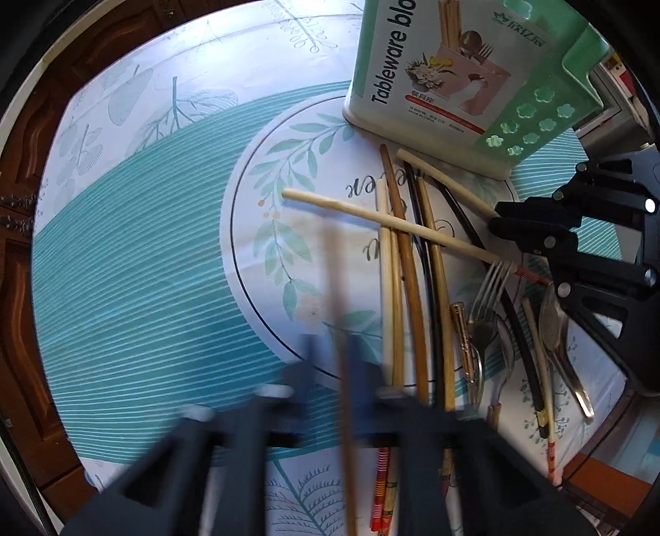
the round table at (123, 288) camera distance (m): 0.131
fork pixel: (487, 297)
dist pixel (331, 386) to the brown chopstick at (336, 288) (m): 0.055
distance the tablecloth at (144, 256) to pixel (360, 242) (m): 0.138
